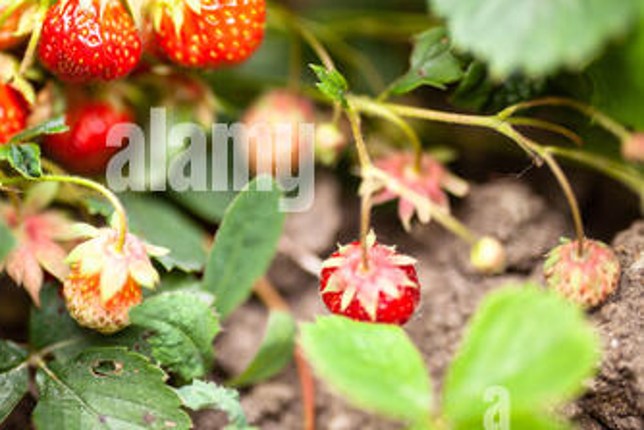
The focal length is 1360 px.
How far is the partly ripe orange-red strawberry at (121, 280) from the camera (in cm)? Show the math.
Endpoints: (130, 232), (84, 327)
Actual span ≈ 2.3 cm
Span in pixels = √((130 - 84)² + (327 - 232)²) = 106 px
Distance from the camera = focal length · actual span / span in pixels = 1360 · 2.3 / 106 = 29.5 cm
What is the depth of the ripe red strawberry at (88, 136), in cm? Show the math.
Endpoints: (109, 102), (66, 168)
Actual span ≈ 1.9 cm
Span in pixels = √((109 - 66)² + (168 - 102)²) = 79 px
Distance from the camera = focal length · actual span / span in pixels = 1360 · 1.9 / 79 = 32.7 cm
